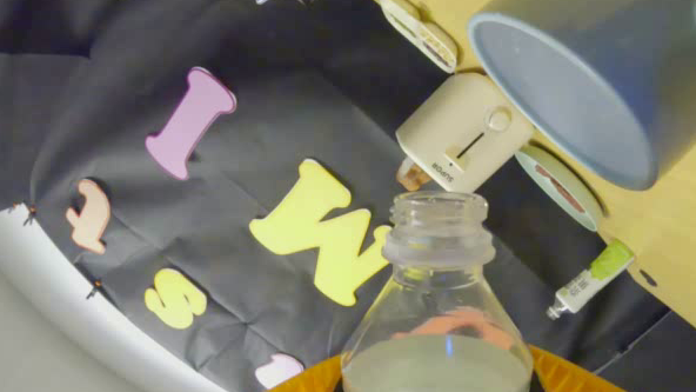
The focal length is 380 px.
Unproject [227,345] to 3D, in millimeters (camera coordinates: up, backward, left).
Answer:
(-456, -927, 353)

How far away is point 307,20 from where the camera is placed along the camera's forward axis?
2.355 ft

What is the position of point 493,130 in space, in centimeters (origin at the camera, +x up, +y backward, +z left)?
(9.6, -44.5, -18.0)

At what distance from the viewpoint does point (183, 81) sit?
0.813 m

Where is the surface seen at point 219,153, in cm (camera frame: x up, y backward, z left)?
(10.8, -83.3, 30.1)

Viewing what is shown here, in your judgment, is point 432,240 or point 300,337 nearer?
point 432,240

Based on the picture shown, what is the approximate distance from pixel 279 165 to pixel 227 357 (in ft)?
2.072

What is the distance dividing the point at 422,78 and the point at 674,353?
1.079 m

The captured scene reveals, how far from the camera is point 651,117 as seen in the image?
0.172ft

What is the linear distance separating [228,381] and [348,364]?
1072mm

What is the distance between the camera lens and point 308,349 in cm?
90.5

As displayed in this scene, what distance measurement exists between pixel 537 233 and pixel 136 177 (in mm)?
1014

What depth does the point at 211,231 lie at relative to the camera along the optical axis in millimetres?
867

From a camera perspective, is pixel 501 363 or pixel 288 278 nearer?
pixel 501 363

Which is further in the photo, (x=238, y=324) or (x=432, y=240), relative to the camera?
(x=238, y=324)

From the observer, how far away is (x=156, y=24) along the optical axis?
29.85 inches

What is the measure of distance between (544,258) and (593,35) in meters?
0.876

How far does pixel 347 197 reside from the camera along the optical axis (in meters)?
0.800

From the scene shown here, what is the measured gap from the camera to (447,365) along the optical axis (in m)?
0.094

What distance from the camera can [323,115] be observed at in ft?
2.528

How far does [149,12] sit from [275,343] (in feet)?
3.299
